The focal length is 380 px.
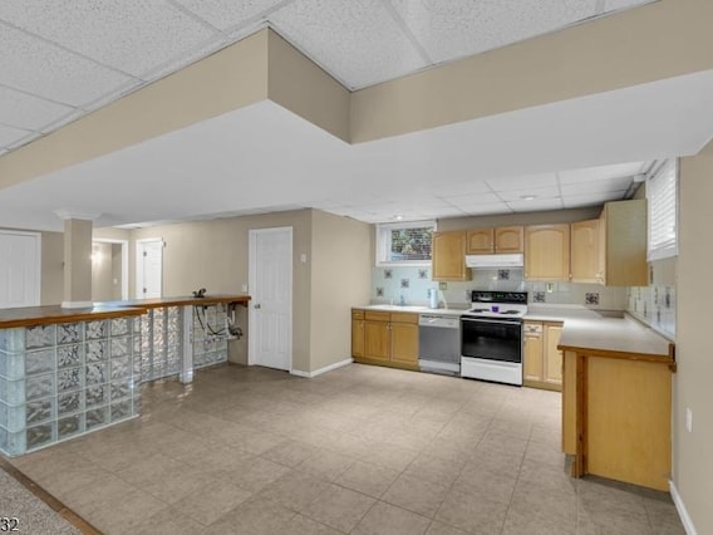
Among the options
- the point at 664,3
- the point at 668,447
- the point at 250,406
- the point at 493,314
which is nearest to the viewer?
the point at 664,3

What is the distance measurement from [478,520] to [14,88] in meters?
3.38

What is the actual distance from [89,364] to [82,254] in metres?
1.43

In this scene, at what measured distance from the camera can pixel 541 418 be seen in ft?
12.3

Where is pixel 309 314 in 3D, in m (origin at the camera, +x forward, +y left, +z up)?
(5.13, 0.64, -0.64)

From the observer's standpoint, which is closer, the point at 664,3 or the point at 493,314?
the point at 664,3

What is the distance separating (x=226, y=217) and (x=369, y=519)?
16.0 ft

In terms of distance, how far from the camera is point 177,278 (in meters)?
6.57

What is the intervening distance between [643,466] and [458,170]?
236 cm

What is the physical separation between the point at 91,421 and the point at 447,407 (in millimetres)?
3443

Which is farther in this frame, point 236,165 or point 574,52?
point 236,165

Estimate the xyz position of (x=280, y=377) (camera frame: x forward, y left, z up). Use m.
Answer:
(5.12, 1.04, -1.49)

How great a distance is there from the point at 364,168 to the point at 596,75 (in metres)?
1.37

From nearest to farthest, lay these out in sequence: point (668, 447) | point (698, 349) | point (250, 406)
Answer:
point (698, 349), point (668, 447), point (250, 406)

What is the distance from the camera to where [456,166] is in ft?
7.96

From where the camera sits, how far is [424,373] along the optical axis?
539 cm

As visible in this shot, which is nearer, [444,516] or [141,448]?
[444,516]

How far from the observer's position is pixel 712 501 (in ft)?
5.88

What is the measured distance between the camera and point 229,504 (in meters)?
2.34

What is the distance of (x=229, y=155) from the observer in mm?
2197

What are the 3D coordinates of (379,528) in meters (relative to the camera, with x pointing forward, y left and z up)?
(2.14, -0.13, -1.48)

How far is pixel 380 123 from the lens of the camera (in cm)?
190

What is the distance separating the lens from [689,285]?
218 cm
